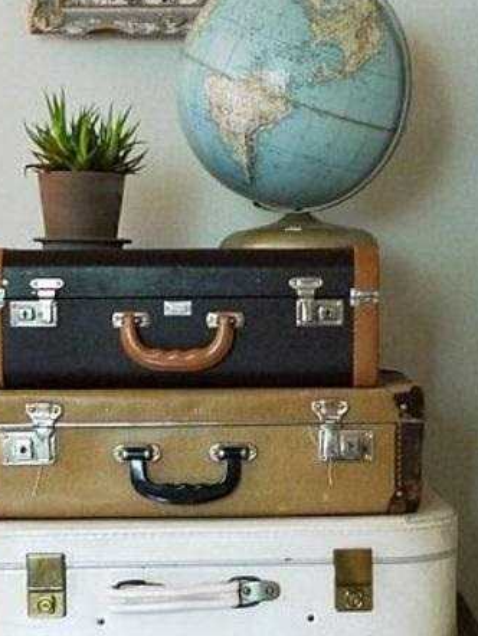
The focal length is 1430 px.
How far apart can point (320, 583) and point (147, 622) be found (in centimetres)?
21

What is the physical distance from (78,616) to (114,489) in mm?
159

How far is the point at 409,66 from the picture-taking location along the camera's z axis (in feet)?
6.41

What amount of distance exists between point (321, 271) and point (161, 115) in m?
0.56

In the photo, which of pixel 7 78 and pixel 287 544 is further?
pixel 7 78

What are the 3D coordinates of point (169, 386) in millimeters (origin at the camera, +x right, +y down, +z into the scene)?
(-88, 87, 1815)

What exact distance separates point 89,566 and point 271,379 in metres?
0.32

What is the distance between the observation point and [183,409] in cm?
176

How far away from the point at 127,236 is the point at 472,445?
2.09 feet

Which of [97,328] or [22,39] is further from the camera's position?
[22,39]

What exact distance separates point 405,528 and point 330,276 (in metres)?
0.33

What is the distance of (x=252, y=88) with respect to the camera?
6.09ft

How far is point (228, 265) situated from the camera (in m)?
1.81

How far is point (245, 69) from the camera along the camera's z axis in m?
1.86

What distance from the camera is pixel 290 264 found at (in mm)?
1811

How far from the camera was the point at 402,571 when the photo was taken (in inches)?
68.1

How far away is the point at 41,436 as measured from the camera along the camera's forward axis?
1758 mm

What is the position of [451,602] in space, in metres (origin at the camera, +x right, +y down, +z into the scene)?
(0.26, 0.35, 1.76)

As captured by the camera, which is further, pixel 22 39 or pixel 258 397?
pixel 22 39

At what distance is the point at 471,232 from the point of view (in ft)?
7.33

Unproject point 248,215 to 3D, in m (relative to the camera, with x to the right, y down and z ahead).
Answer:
(0.02, -0.16, 2.25)
